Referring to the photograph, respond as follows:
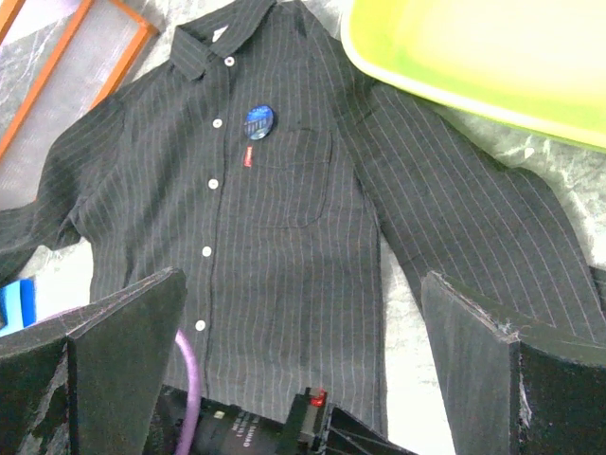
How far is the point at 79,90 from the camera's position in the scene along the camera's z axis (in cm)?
68.6

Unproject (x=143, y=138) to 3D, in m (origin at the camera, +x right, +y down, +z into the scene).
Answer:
(-0.215, -0.120, 0.563)

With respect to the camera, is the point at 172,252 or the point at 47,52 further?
the point at 47,52

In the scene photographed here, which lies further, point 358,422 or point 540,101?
point 540,101

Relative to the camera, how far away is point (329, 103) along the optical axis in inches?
17.14

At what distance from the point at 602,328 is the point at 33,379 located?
0.353 m

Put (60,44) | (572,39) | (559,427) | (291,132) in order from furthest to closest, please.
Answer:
1. (60,44)
2. (291,132)
3. (572,39)
4. (559,427)

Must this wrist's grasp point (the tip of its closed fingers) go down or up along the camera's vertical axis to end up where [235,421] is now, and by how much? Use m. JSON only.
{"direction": "down", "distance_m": 0.099}

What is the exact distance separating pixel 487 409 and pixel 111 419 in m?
0.088

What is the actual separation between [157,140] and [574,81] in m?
0.476

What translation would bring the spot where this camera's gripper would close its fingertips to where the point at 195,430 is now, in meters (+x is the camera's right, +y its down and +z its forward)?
(-0.063, 0.101, 0.093)

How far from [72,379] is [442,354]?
0.317 feet

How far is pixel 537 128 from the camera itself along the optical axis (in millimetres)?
288

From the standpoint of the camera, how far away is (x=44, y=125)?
70.5 centimetres

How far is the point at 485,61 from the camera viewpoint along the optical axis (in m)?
0.395

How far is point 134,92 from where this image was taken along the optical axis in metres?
0.618

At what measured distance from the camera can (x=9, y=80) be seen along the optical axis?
799 mm

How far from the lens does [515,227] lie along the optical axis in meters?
0.348

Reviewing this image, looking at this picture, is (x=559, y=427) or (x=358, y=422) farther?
(x=358, y=422)

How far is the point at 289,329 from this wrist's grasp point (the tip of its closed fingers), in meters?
0.309

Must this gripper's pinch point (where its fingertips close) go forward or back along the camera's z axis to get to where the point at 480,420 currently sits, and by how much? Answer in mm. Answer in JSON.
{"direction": "back", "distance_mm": 55}

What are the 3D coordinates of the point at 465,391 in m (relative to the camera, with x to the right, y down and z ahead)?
(0.042, 0.042, 0.104)

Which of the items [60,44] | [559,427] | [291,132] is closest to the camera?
[559,427]

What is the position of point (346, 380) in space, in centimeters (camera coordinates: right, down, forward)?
(4.3, 15.2, 40.6)

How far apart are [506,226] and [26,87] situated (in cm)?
84.3

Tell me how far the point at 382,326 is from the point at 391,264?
6.1 cm

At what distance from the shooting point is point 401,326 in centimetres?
39.2
